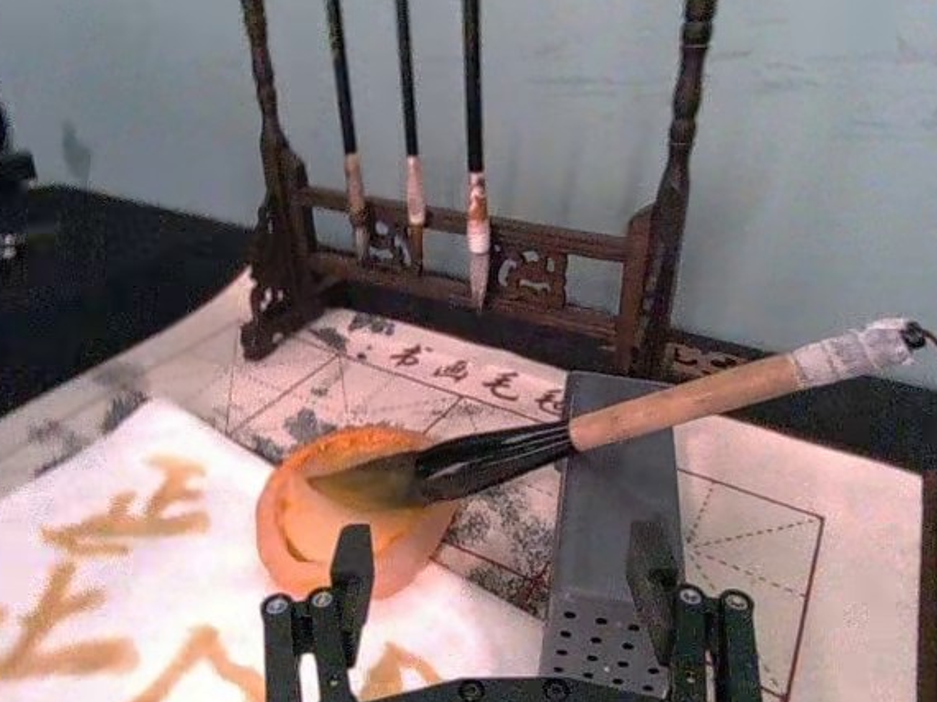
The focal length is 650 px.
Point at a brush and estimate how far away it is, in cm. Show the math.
Position in the image: (454, 469)
Edge pixels: (335, 501), (922, 339)
Apparent size = sqrt((922 - 335)^2 + (501 - 339)^2) = 609 px
Real size: about 23.7 cm
Distance from the camera = focal length * real size / apparent size = 650 * 23.7 / 609 = 25.3 cm
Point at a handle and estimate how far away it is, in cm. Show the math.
Position in the image: (875, 347)
Edge pixels: (571, 429), (904, 338)
Apparent size = sqrt((904 - 571)^2 + (429 - 338)^2) = 345 px
Real size: about 11.0 cm
Distance from the camera = focal length * real size / apparent size = 650 * 11.0 / 345 = 20.7 cm
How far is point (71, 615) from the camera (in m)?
0.28
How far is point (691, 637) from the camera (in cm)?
12.7
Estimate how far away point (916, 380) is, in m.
0.39
